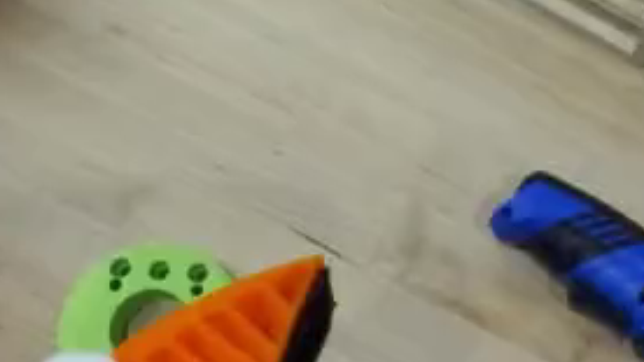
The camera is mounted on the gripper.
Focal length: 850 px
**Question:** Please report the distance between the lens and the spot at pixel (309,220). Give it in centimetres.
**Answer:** Approx. 46.8 cm.

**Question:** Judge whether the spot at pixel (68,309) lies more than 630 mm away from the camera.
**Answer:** No.

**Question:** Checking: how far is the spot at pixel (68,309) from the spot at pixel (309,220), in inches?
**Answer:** Approx. 4.9 in.

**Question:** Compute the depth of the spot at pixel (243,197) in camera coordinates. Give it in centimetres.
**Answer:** Approx. 47.8 cm.

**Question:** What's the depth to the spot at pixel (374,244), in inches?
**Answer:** Approx. 18.0 in.

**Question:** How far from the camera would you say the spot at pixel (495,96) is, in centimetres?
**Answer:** Approx. 48.2 cm.

